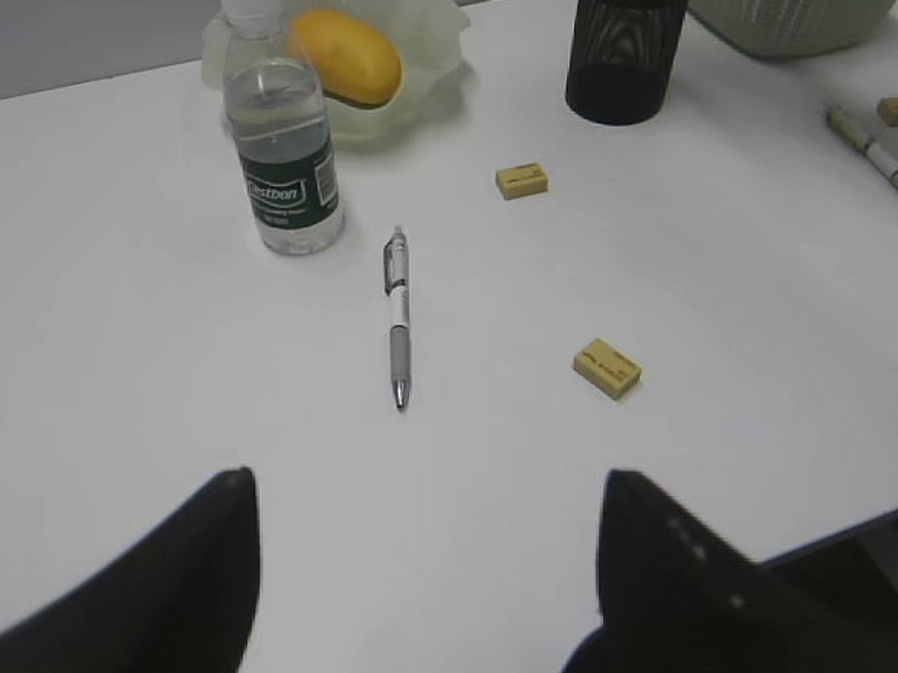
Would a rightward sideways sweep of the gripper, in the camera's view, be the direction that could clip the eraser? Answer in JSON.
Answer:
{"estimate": "yes"}
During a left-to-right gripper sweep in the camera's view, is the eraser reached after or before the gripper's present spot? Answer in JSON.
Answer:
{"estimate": "after"}
